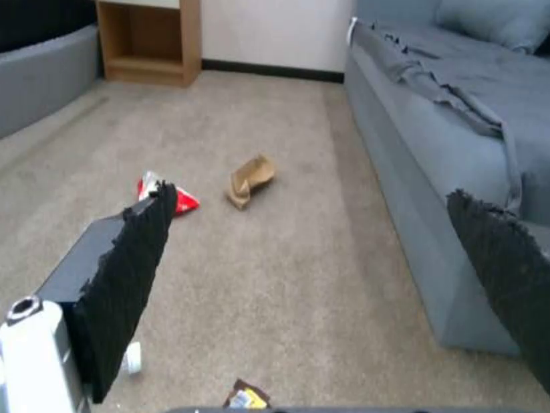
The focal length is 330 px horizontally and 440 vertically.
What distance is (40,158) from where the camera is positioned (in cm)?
99.5

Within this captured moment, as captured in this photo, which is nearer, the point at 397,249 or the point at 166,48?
the point at 397,249

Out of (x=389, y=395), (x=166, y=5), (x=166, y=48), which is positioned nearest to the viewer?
(x=389, y=395)

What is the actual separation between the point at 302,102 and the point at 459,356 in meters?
1.158

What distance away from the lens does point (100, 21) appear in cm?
149.8

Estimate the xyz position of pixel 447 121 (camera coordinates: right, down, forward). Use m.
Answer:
(0.295, -0.109, 0.544)

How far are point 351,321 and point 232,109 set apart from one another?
0.983m

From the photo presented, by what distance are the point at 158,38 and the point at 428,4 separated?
4.601 feet

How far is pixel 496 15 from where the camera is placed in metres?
1.071

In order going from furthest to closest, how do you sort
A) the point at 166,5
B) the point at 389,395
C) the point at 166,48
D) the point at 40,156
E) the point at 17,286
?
the point at 166,48
the point at 166,5
the point at 40,156
the point at 17,286
the point at 389,395

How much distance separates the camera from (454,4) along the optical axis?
1324mm

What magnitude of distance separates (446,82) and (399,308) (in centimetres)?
35.4

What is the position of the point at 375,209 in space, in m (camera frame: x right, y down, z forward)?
(0.288, 0.007, 0.927)

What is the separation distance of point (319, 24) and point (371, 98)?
0.805 metres

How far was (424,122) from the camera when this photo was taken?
2.038 ft

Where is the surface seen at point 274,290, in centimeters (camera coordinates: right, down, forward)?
(-0.1, 13.1, 67.9)

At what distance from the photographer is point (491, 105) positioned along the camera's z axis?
532mm

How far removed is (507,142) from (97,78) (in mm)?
1686

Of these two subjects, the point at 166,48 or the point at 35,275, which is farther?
the point at 166,48

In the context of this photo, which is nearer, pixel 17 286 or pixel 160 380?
pixel 160 380

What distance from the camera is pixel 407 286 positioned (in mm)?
711

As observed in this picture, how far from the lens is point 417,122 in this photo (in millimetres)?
652

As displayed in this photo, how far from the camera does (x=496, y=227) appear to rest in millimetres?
95
